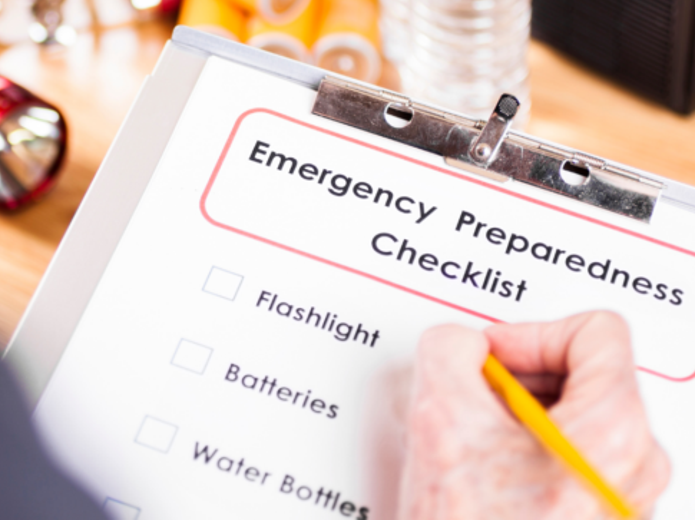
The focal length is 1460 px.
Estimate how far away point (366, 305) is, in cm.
43.8
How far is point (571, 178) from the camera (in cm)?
45.0
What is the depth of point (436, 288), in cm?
43.9
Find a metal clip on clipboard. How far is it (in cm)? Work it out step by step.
Position in the image: (487, 148)
Edge pixels: (318, 92), (655, 201)
Size in pixels = sqrt((655 - 318)**2 + (201 - 92)**2) = 354 px
True size ~ 11.0 cm
Depth = focal length * true size / size in pixels = 1460 * 11.0 / 354 = 45.4 cm
